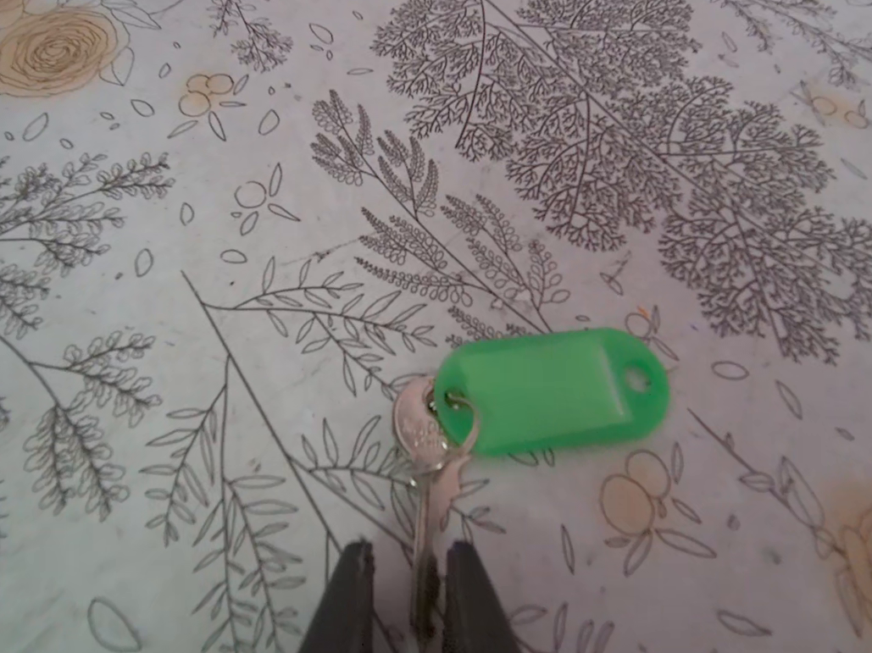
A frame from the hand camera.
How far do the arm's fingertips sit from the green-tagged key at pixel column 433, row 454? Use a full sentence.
Measured at the fingertips, my distance to the green-tagged key at pixel column 433, row 454 is 0.9 in.
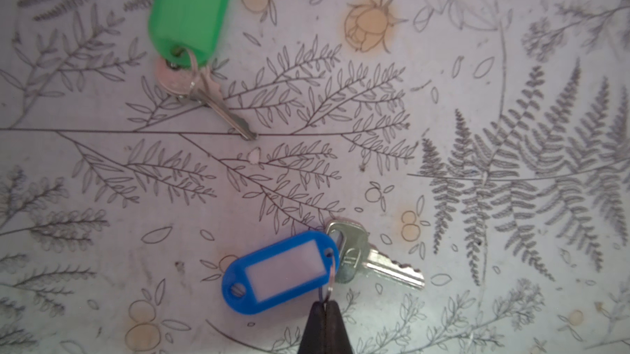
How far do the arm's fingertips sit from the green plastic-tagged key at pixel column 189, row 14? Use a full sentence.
Measured at the fingertips, my distance to the green plastic-tagged key at pixel column 189, row 14 is 4.6 in.
